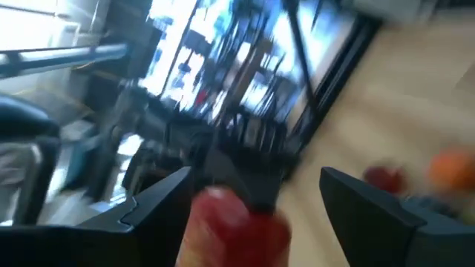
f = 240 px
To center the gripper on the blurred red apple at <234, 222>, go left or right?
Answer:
Left for the blurred red apple at <234, 222>.
